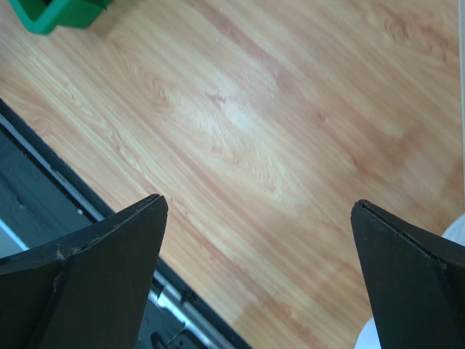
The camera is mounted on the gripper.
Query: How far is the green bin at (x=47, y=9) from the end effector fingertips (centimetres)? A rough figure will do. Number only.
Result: 31
